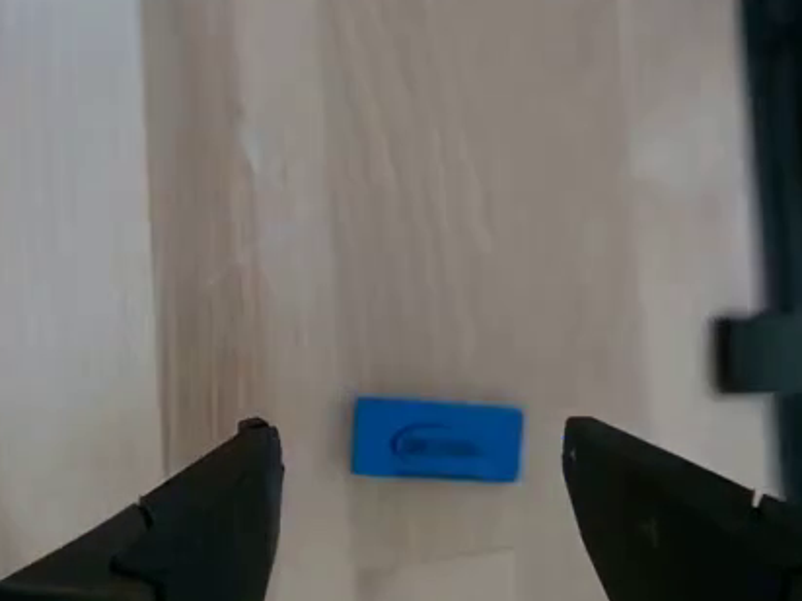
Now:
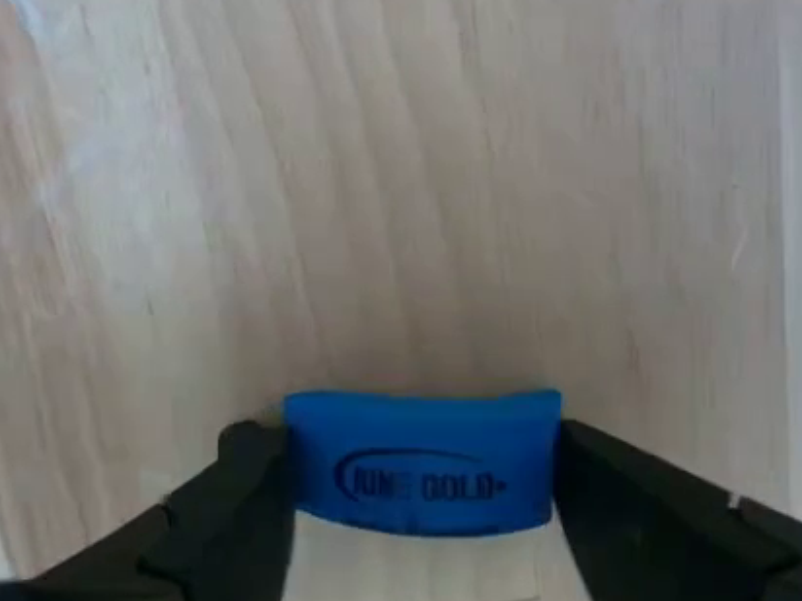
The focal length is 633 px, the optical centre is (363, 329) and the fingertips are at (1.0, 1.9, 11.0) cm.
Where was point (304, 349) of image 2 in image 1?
[383, 366]
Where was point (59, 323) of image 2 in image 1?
[235, 336]
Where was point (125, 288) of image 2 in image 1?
[281, 319]
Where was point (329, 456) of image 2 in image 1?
[387, 431]
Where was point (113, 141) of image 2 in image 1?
[288, 233]
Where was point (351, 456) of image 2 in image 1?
[403, 430]
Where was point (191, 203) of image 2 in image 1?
[329, 272]
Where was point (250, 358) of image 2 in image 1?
[352, 369]
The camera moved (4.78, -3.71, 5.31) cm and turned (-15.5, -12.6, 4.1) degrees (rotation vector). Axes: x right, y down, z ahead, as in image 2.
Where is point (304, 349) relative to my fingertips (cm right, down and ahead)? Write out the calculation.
In image 1: (383, 366)
Lens distortion: small
Corrected for the turn = (383, 366) rotated by (15.5, 12.6, -4.1) degrees = (525, 184)
Shift in x = 525 − 304 = 221 px
Pixels from centre = 525 − 363 = 162 px
Depth = (focal length × move right − pixels from centre × move ahead) / shift = (633 × 4.78 − 162 × 5.31) / 221 = (3025.74 − 860.22) / 221 = 2165.52 / 221 = 9.8 cm
Right of the camera = (x − centre x) × depth / focal length = (304 − 363) × 9.8 / 633 = -0.9 cm
Down from the camera = (y − centre y) × depth / focal length = (349 − 329) × 9.8 / 633 = 0.3 cm
Offset = (right, down, depth) − fingertips = (-0.9, 0.3, 9.8) − (1.0, 1.9, 11.0) = (-1.9, -1.6, -1.2) cm
If I closed now, would that point be between the fingertips? no
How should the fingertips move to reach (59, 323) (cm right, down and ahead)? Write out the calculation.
In image 1: (235, 336)
Lens distortion: small
Corrected for the turn = (235, 336) rotated by (15.5, 12.6, -4.1) degrees = (369, 166)
Shift in x = 369 − 59 = 310 px
Pixels from centre = 369 − 363 = 6 px
Depth = (focal length × move right − pixels from centre × move ahead) / shift = (633 × 4.78 − 6 × 5.31) / 310 = (3025.74 − 31.86) / 310 = 2993.88 / 310 = 9.7 cm
Right of the camera = (x − centre x) × depth / focal length = (59 − 363) × 9.7 / 633 = -4.7 cm
Down from the camera = (y − centre y) × depth / focal length = (323 − 329) × 9.7 / 633 = -0.1 cm
Offset = (right, down, depth) − fingertips = (-4.7, -0.1, 9.7) − (1.0, 1.9, 11.0) = (-5.7, -2.0, -1.3) cm
If I closed now, would that point be between the fingertips? no
